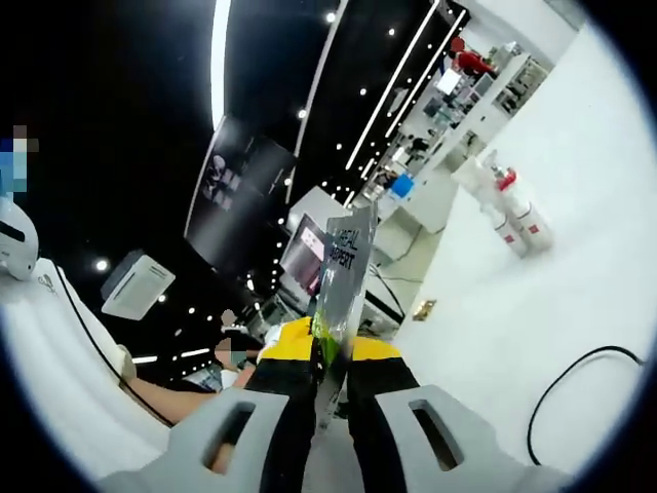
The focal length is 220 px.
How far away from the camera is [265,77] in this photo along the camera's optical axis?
186.3 cm

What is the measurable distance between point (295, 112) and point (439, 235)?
8.908 feet

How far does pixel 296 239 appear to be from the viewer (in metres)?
0.788

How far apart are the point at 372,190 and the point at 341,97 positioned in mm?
2396

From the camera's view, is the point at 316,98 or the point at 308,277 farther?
the point at 316,98

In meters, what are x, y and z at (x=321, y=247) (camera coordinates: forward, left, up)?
(0.710, 0.029, -0.013)

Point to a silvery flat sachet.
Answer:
(343,267)

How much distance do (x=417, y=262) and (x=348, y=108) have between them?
3193 mm

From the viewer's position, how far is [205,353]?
4684mm

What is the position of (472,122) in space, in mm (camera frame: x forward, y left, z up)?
(1684, -1512, 1279)

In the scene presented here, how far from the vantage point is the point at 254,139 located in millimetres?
613

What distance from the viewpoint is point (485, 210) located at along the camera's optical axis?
10.90 inches

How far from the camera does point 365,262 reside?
8.4 centimetres

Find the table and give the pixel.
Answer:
(533, 328)

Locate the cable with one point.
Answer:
(550, 388)

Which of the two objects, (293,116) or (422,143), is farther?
(422,143)

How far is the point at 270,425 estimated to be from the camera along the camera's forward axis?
0.143 ft

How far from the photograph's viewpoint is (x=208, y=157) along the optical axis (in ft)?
2.209

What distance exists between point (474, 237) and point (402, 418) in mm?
555

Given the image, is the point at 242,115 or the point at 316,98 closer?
the point at 242,115
